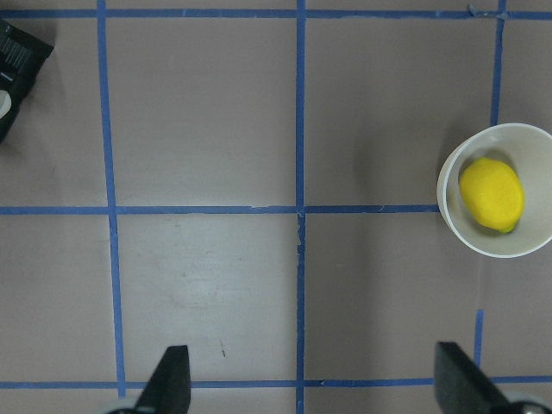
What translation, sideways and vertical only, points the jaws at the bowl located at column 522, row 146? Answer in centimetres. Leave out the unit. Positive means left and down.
(-27.6, -9.8)
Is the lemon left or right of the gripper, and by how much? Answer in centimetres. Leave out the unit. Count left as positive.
-23.1
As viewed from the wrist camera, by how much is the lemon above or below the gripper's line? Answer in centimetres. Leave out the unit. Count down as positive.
-4.7
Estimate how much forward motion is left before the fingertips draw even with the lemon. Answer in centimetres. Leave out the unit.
30.0
